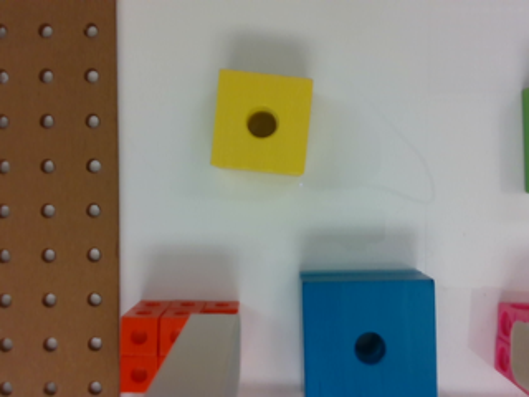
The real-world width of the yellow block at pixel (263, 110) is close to 4.6 centimeters.
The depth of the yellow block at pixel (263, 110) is 24.8 centimeters.
